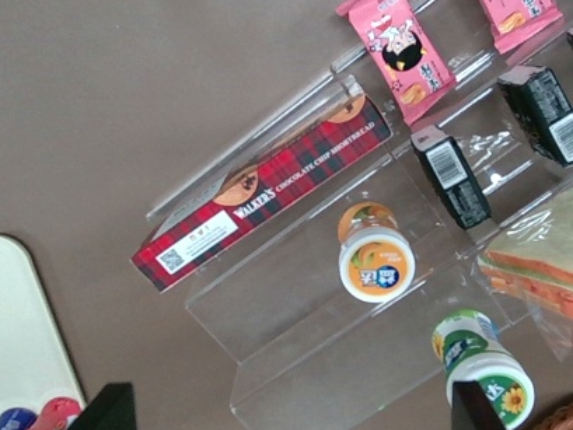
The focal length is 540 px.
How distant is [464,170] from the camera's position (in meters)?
0.39

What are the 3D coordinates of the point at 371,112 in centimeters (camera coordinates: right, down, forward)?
(6.6, -7.9, 41.0)

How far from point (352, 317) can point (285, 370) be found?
0.233ft

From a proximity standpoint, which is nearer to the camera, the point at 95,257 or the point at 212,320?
the point at 212,320

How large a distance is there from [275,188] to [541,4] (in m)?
0.26

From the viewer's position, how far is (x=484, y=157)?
1.675 feet

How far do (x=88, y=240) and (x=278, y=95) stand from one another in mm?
252

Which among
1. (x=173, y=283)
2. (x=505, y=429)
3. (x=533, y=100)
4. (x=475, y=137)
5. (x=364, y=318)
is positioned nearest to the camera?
(x=505, y=429)

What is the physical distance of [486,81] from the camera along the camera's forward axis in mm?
491

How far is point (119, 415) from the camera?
137 millimetres

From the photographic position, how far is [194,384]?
0.63 m

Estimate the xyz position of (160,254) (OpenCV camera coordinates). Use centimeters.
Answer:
(-10.4, 3.3, 46.3)

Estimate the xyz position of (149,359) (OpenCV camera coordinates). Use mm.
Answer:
(-153, 163, 627)

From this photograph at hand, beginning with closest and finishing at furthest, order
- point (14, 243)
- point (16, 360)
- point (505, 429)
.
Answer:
point (505, 429), point (14, 243), point (16, 360)

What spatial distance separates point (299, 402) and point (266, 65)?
308mm

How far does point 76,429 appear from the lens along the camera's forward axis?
0.400ft

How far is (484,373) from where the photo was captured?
1.114 ft

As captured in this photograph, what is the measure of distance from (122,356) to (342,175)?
0.33 metres

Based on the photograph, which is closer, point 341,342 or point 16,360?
point 341,342

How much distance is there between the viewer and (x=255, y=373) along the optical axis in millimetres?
482

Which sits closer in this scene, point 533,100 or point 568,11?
point 533,100

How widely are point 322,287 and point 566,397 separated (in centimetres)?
32.8

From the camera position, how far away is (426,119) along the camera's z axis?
47.9 cm
